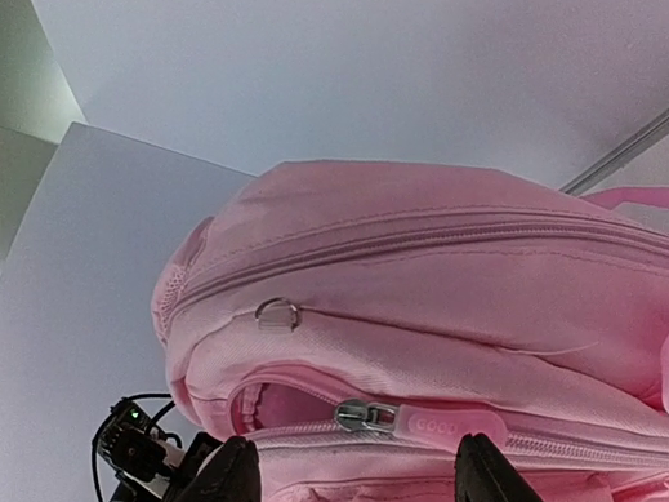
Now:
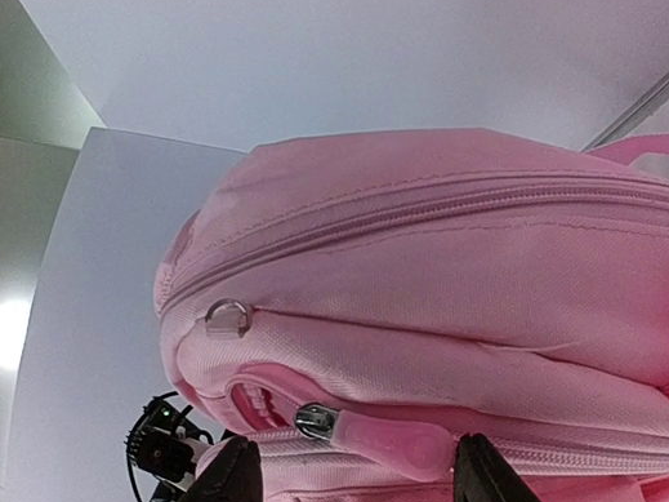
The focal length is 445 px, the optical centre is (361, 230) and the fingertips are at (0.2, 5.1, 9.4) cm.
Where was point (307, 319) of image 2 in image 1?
[350, 320]
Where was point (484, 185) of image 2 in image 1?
[500, 217]
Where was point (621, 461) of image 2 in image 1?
[606, 454]
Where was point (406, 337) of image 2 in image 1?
[437, 340]
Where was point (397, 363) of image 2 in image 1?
[431, 361]
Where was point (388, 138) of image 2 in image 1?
[415, 169]
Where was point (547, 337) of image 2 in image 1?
[550, 345]
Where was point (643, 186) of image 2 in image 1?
[627, 229]
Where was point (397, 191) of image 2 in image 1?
[425, 216]
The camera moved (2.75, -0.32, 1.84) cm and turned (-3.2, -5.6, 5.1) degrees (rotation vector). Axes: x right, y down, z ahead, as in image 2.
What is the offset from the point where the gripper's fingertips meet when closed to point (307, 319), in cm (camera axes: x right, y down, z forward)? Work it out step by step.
Same point in image 1: (350, 320)
Lens distortion: small
With the camera's turn undone = (350, 320) rotated by (3.2, 5.6, -5.1) degrees = (400, 293)
Parallax in x = 400 − 307 = 93 px
Pixels from centre = 400 − 361 = 39 px
Depth = (focal length × move right − pixels from centre × move ahead) / parallax = (445 × 2.75 − 39 × 1.84) / 93 = (1223.75 − 71.76) / 93 = 1151.99 / 93 = 12.4 cm
Right of the camera = (x − centre x) × depth / focal length = (307 − 361) × 12.4 / 445 = -1.5 cm
Down from the camera = (y − centre y) × depth / focal length = (319 − 230) × 12.4 / 445 = 2.5 cm
From the fingertips = (right, down, depth) − fingertips = (-1.5, 2.5, 12.4) − (0.2, 5.1, 9.4) = (-1.7, -2.6, 3.0) cm
Between the fingers? no
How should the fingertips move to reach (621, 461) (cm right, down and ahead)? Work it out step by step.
Same point in image 1: (606, 454)
Lens distortion: too large to triangulate
Depth by eye ≈ 9.0 cm
Right of the camera ≈ 6.6 cm
Down from the camera ≈ 5.9 cm
From the fingertips = (right, down, depth) − fingertips = (6.6, 5.9, 9.0) − (0.2, 5.1, 9.4) = (6.4, 0.8, -0.4) cm
Between the fingers? no
